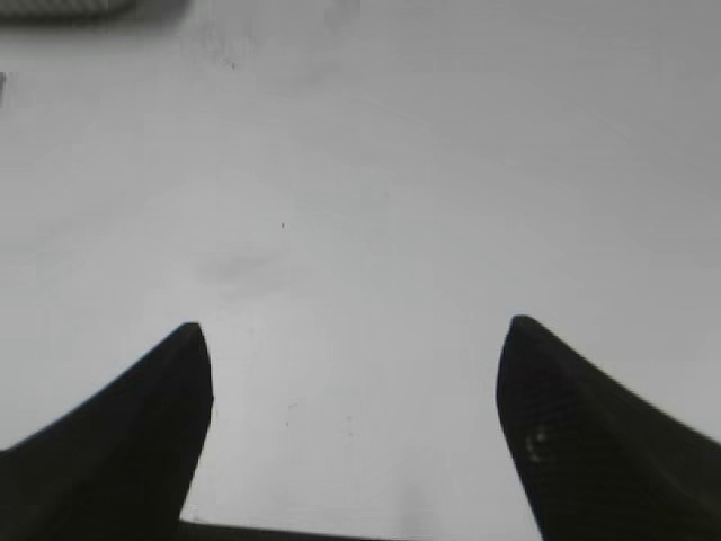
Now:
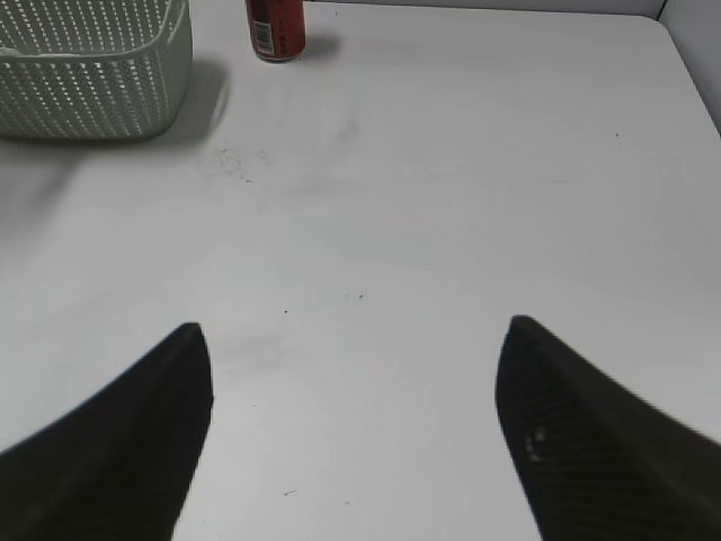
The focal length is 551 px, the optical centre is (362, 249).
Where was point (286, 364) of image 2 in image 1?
[288, 282]
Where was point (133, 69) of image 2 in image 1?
out of view
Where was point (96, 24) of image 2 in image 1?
out of view
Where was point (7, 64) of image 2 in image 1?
out of view
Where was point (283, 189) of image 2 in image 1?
[277, 78]
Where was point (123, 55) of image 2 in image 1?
out of view
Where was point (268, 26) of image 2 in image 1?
out of view
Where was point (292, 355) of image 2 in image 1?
[293, 272]
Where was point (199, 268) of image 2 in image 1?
[187, 173]
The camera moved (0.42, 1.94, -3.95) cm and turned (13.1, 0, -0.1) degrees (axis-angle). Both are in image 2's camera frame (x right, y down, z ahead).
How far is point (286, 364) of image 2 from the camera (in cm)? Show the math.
Same point in image 1: (288, 282)
Lens distortion: small
With the camera's turn undone = (288, 282) rotated by (-13.1, 0, 0.1) degrees = (285, 412)
Shift in y = 412 − 364 = 48 px
Pixels from centre = 412 − 249 = 163 px
Depth = (focal length × move down − pixels from centre × move ahead) / shift = (551 × 1.94 − 163 × (-3.95)) / 48 = (1068.94 − (-643.85)) / 48 = 1712.79 / 48 = 35.7 cm
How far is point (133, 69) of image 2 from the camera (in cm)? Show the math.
Same point in image 1: out of view, so can't triangulate
Depth ≈ 41.0 cm
